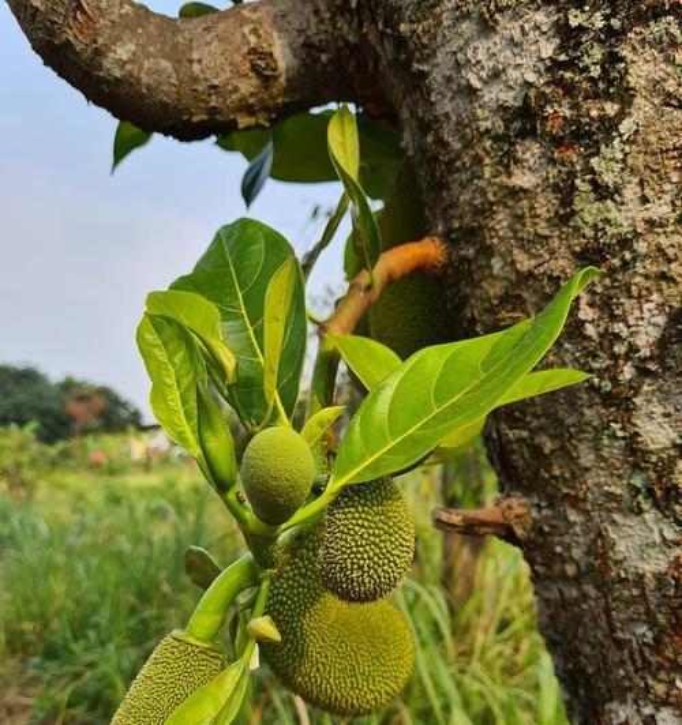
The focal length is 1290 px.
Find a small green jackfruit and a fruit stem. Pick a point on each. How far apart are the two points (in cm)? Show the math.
Small green jackfruit: at (416, 290), depth ≈ 88.5 cm
Fruit stem: at (362, 303), depth ≈ 77.2 cm
Offset across the image ≈ 4.2 cm
Depth offset = 88.5 - 77.2 = 11.3 cm
Straight-line distance = sqrt(offset across the image^2 + depth offset^2) = sqrt(4.2^2 + 11.3^2) = 12.1 cm
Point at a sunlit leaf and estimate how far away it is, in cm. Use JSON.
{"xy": [446, 393], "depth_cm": 64.8}
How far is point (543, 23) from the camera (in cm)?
76.8
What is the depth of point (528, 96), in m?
0.770
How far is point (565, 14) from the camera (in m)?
0.764
